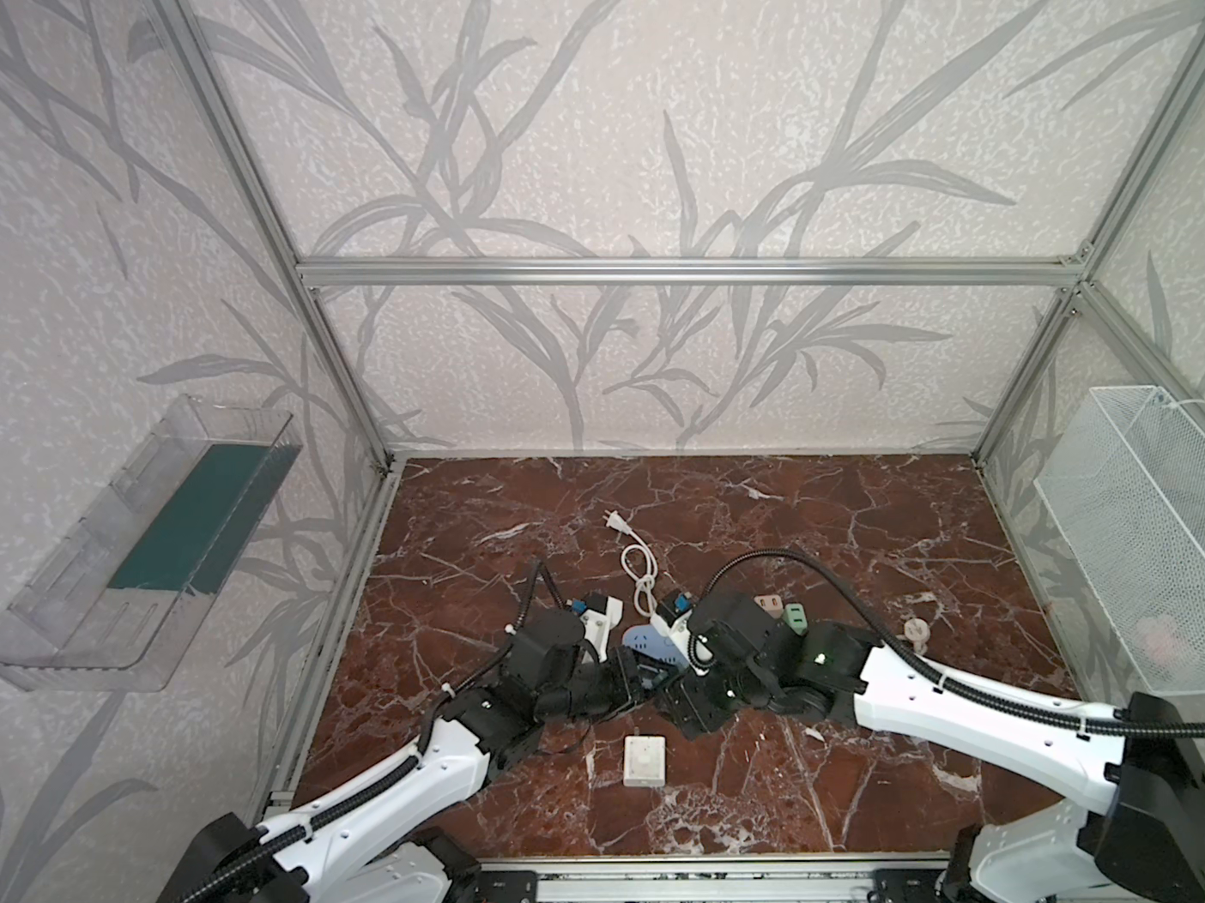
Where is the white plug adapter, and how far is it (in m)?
(645, 755), 0.839 m
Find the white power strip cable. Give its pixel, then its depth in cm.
(639, 561), 107.8 cm
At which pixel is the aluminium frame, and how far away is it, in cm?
(311, 275), 95.5 cm
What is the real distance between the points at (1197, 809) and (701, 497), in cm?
82.2
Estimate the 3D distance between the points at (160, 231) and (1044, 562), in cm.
137.1
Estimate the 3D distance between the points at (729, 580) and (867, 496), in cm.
32.8
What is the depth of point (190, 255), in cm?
78.2
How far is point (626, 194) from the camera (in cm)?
90.4
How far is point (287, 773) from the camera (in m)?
0.877
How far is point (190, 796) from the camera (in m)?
0.778
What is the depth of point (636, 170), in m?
0.878
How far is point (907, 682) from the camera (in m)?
0.508
